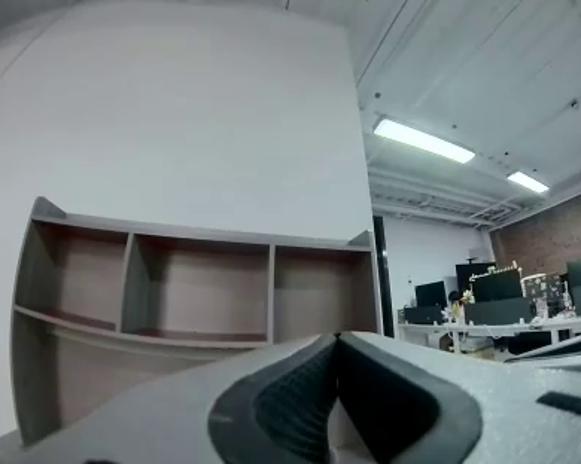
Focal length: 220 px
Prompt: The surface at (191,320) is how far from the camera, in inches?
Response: Somewhere near 21.4 in.

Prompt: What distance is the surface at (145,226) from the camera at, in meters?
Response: About 0.577 m.

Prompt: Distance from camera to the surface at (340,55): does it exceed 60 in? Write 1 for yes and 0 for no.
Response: 0

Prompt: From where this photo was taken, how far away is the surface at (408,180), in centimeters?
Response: It's 280.1 cm away.

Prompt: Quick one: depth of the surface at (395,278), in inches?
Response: I'd estimate 139.2 in.

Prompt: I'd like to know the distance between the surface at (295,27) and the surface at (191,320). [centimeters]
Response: Around 153.6 cm.

